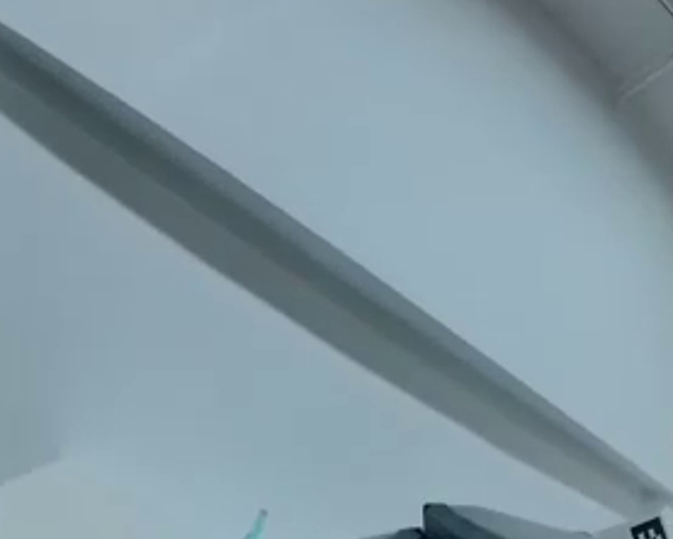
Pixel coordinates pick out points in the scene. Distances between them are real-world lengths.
The distance separating the point at x=467, y=8 and the point at x=465, y=66 is roughly 35.4 centimetres.
Weighing the point at x=511, y=42 against the point at x=326, y=508 for camera distance, the nearer is the point at x=326, y=508.
Of the point at x=467, y=8 and the point at x=601, y=336, the camera is farther from the point at x=467, y=8.
From the point at x=545, y=491 to the point at x=511, y=42 it is 167.6 centimetres.
Measured from the camera, the point at x=545, y=491 is 94.2 centimetres away.
Seen from the camera, the point at x=314, y=292 lies at a depth of 95.2 centimetres.
